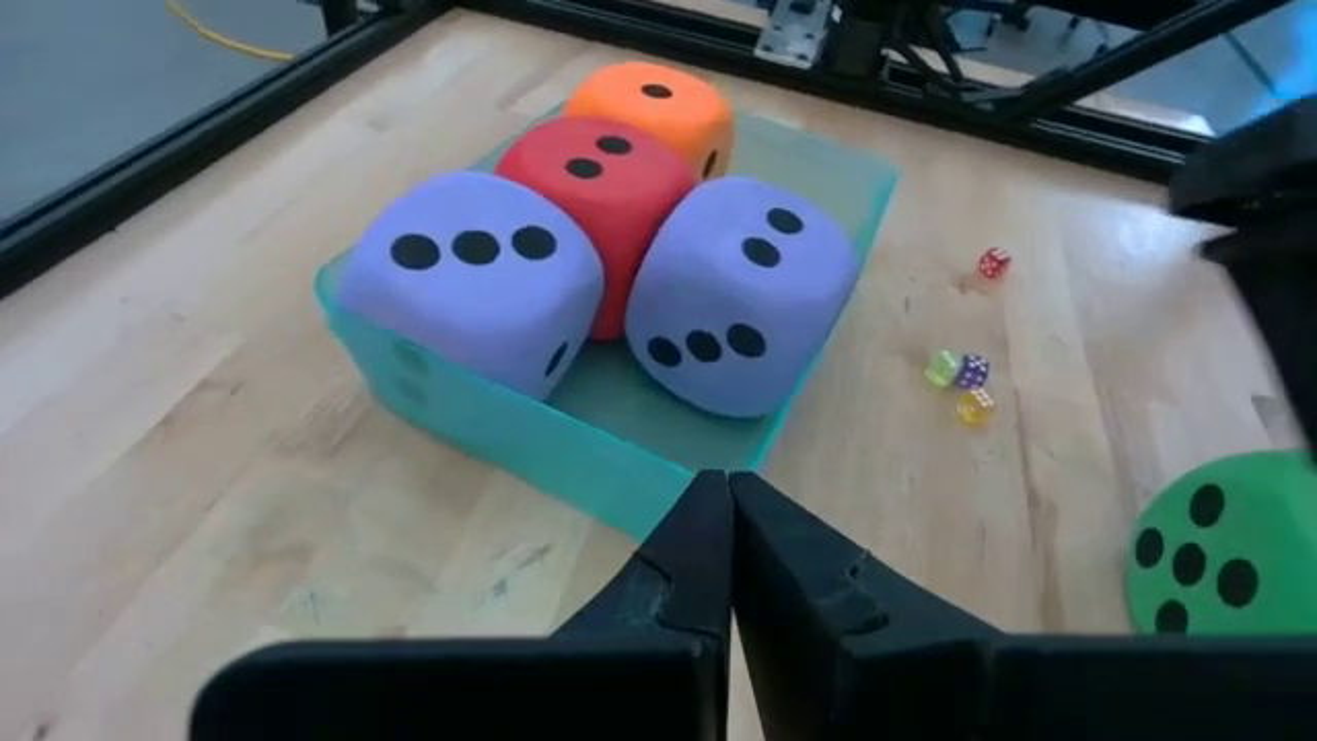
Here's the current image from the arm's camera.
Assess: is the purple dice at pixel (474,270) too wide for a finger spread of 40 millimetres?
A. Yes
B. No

A. Yes

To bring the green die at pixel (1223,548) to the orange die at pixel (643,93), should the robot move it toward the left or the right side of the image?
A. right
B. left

B. left

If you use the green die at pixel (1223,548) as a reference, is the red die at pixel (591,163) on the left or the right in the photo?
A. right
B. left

B. left

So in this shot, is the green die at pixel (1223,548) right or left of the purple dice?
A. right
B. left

A. right

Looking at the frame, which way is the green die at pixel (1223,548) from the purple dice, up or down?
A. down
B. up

A. down

